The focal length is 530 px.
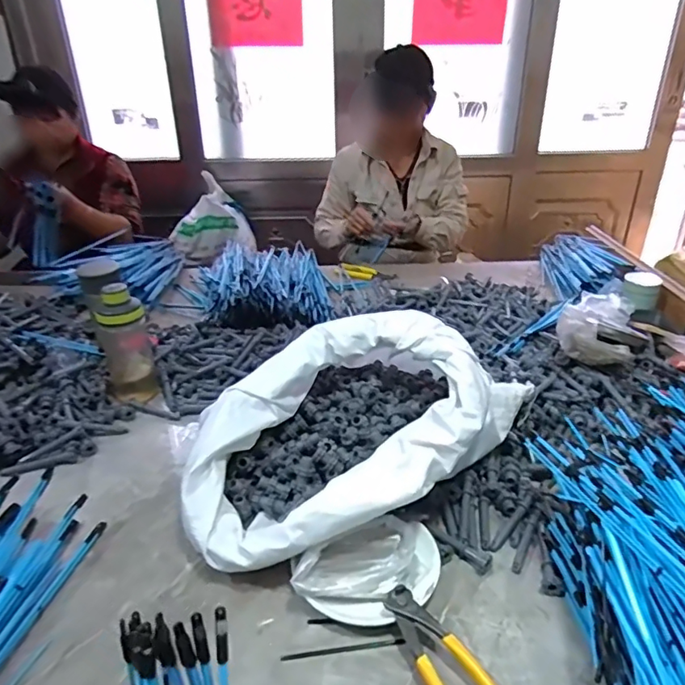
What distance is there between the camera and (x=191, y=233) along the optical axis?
199.3cm

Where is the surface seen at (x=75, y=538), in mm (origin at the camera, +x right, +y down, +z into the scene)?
(-317, 232, 626)

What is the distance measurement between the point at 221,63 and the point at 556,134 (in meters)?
1.502

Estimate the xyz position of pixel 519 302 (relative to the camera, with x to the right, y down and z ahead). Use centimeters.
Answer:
(36.7, -8.3, 109.0)

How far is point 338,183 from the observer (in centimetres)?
174.5

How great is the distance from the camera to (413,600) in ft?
1.666

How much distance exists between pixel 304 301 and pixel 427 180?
791mm

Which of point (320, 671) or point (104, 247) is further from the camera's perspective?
point (104, 247)

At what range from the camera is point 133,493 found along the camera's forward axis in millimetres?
696

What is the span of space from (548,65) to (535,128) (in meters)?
0.249

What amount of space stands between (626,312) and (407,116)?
944 millimetres

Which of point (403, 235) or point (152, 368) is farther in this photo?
point (403, 235)

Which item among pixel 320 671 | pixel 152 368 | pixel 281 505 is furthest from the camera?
pixel 152 368

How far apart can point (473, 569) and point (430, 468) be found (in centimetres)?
12.4

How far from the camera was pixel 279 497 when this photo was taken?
62.7 centimetres

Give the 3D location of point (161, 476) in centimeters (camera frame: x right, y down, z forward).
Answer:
(-25.2, 18.6, 73.2)

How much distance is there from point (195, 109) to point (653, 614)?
8.489 ft

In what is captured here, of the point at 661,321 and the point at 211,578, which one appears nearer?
the point at 211,578

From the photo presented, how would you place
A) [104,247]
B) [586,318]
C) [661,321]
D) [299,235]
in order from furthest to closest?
1. [299,235]
2. [104,247]
3. [661,321]
4. [586,318]

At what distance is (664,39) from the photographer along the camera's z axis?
7.476ft

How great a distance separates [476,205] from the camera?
2486 millimetres

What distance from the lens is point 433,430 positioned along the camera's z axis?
585 mm

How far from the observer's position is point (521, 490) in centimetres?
65.2
